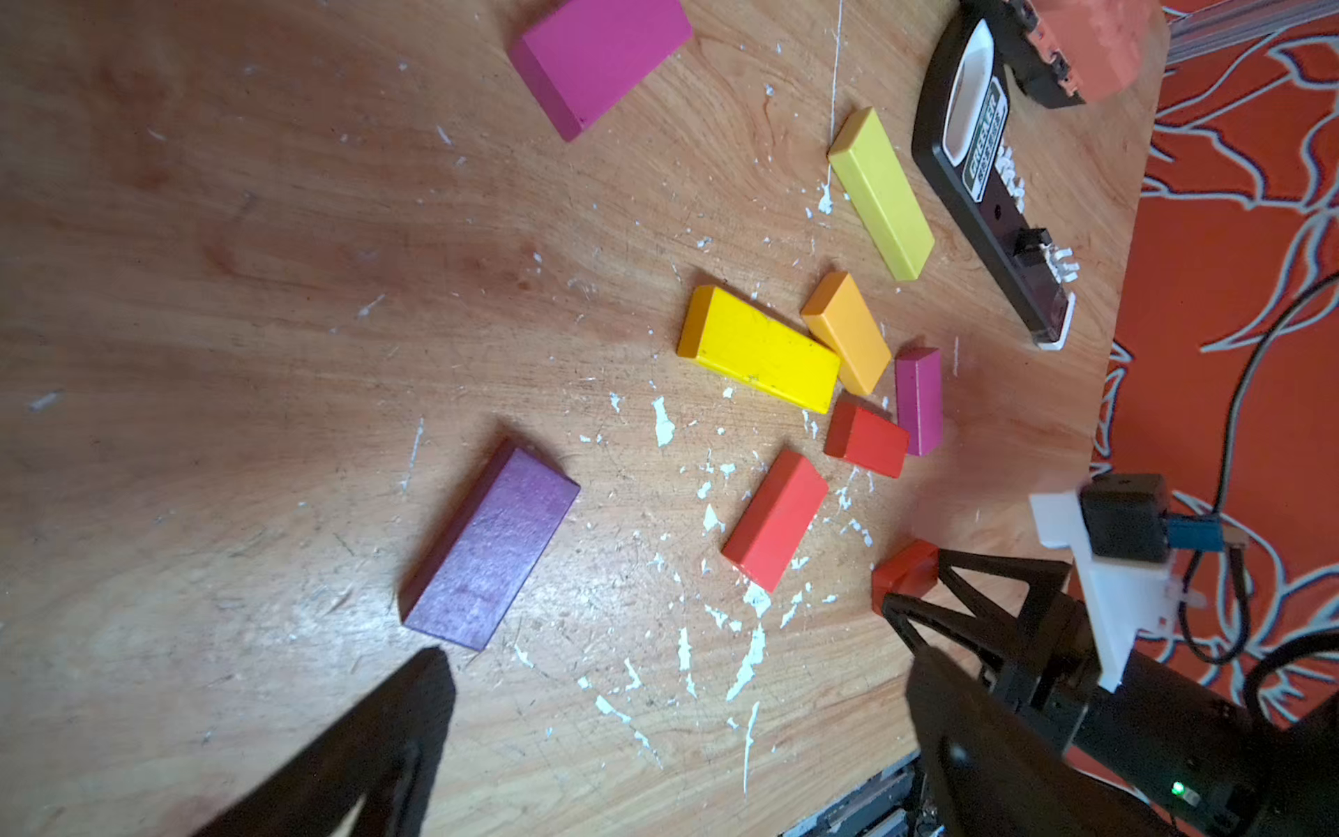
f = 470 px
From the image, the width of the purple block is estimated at 3 centimetres.
